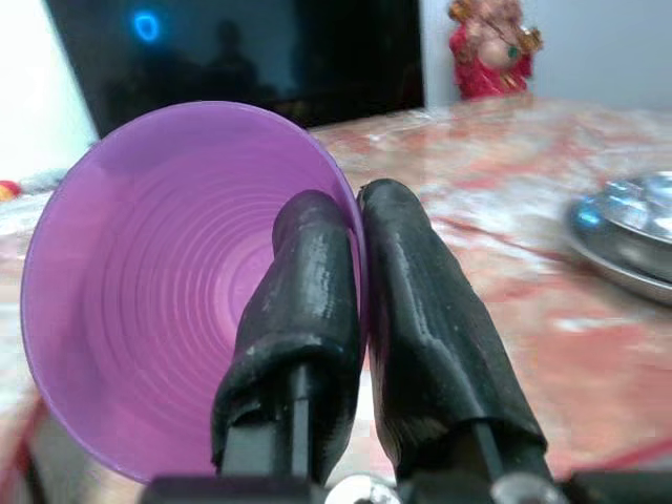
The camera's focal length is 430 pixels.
How far is the surface at (652, 314) to the purple cup seen at (180, 285)? (Unit: millimetres) Answer in a sentence. Answer: The surface at (652, 314) and the purple cup seen at (180, 285) are 320 millimetres apart.
From the camera's point of view, which is nearer: the purple cup seen at (180, 285) or the surface at (621, 205)? Answer in a sentence. Answer: Comparing the purple cup seen at (180, 285) with the surface at (621, 205), the nearer to the camera is the purple cup seen at (180, 285).
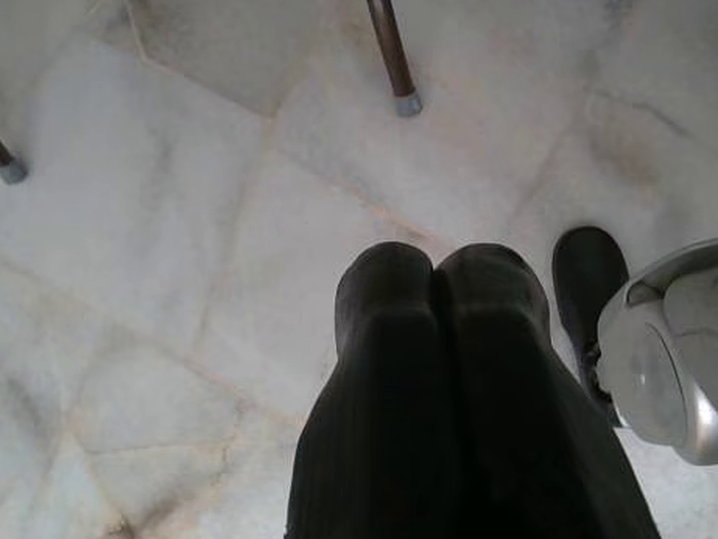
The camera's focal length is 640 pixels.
How far is the surface at (223, 413) to the surface at (254, 460)? (Unit: millimetres) Answer in a sentence. Answer: The surface at (223, 413) and the surface at (254, 460) are 60 millimetres apart.
From the camera's point of view, which is nearer: the surface at (684, 162) or the marble floor seen at (165, 343)? Answer in a sentence. Answer: Comparing the surface at (684, 162) with the marble floor seen at (165, 343), the nearer to the camera is the surface at (684, 162).
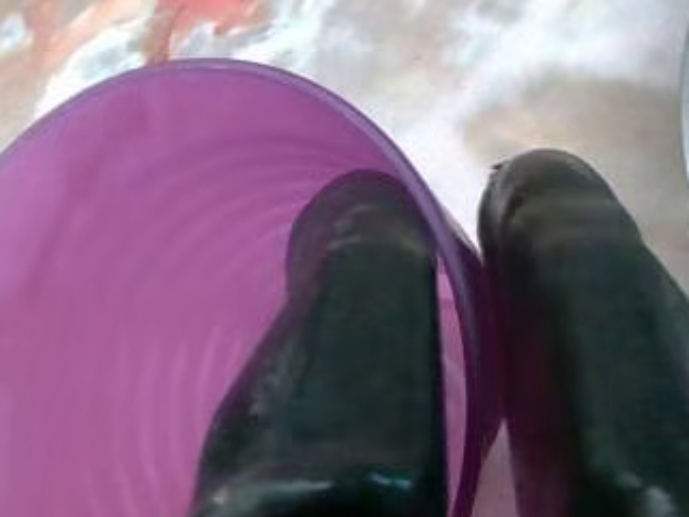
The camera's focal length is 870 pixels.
How far is the purple cup seen at (151, 421) to the surface at (222, 294)? (Unit: millimetres) Answer in a sentence. Answer: The purple cup seen at (151, 421) and the surface at (222, 294) are 24 millimetres apart.
From the camera's point of view, which is nearer: the surface at (123, 348) or the surface at (273, 11)? Answer in a sentence. Answer: Comparing the surface at (123, 348) with the surface at (273, 11), the nearer to the camera is the surface at (123, 348).
